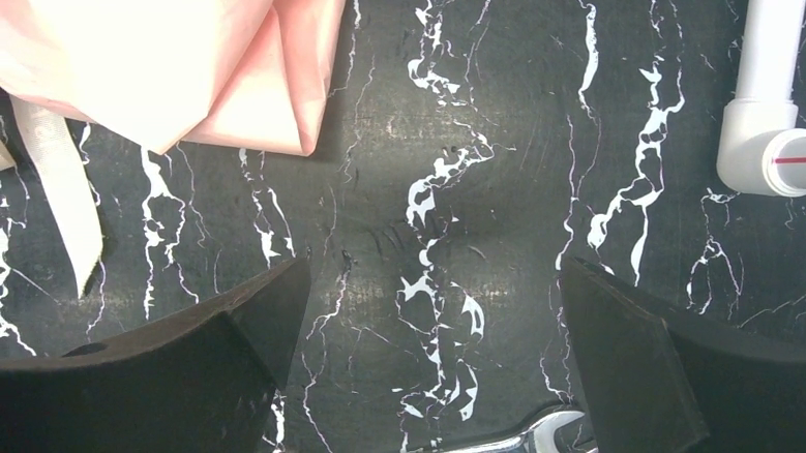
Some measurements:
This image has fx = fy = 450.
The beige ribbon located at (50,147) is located 9.6 in from the end effector's fingertips.
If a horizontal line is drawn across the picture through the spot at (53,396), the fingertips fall above it.
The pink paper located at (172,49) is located 5.5 in from the end effector's fingertips.
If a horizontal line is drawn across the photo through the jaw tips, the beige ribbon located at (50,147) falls above it.
